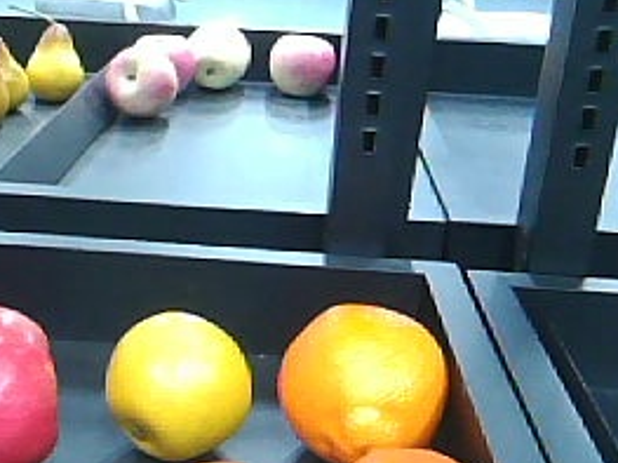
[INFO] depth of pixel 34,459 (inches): 24
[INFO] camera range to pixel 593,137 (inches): 31
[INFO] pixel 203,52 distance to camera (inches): 57
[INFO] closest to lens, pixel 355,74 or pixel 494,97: pixel 355,74
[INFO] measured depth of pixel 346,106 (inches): 31
